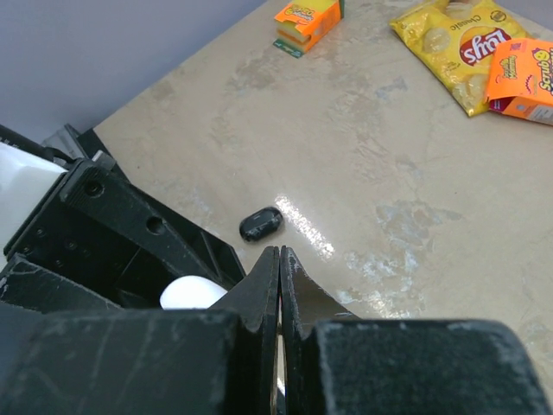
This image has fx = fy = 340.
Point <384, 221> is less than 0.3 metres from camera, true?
no
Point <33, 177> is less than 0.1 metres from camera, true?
no
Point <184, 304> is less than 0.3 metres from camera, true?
yes
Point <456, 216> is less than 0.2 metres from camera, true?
no
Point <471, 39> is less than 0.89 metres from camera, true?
yes
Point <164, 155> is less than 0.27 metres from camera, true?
no
